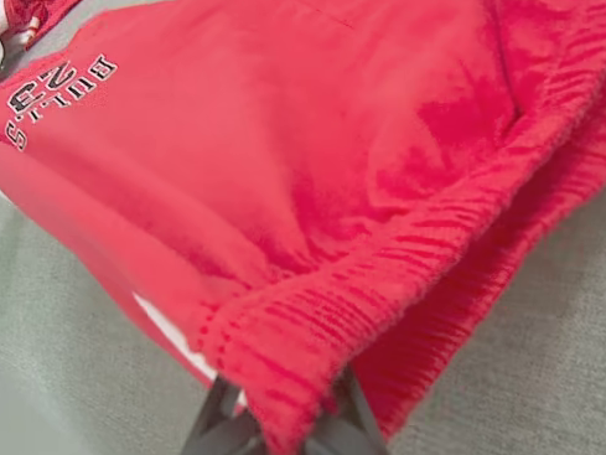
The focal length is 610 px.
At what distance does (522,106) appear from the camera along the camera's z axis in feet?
0.582

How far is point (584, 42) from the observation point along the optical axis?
0.543ft

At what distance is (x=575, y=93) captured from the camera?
0.528 feet

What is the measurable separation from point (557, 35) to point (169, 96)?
5.76 inches

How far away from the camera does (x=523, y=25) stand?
0.184m

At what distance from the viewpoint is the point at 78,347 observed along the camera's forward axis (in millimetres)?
291

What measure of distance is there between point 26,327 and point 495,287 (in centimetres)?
27.4

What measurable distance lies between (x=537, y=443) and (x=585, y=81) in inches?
3.66

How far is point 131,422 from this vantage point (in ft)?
0.817

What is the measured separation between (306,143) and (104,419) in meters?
0.155

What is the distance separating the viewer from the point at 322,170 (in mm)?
198

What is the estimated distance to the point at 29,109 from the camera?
0.930ft

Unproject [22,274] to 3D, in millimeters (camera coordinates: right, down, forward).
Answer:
(-167, 28, 360)

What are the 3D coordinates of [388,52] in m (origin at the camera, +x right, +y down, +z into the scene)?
(0.029, -0.057, 0.212)

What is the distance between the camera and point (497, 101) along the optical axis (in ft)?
0.588

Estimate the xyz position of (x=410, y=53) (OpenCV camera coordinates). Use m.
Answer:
(0.035, -0.055, 0.203)
